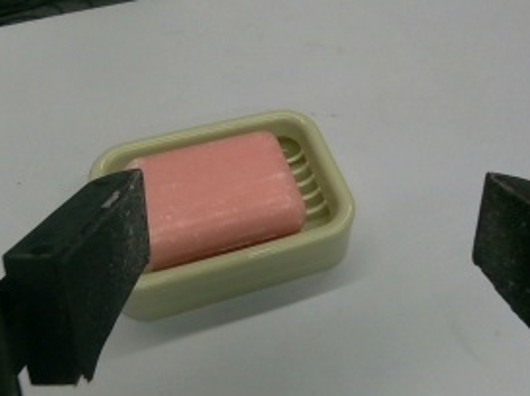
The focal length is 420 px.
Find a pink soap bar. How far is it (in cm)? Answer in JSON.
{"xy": [226, 202], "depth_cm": 18.7}
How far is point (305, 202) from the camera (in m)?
0.223
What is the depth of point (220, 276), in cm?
18.7
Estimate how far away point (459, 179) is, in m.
0.252
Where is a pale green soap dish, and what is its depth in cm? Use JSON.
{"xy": [177, 290], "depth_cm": 18.4}
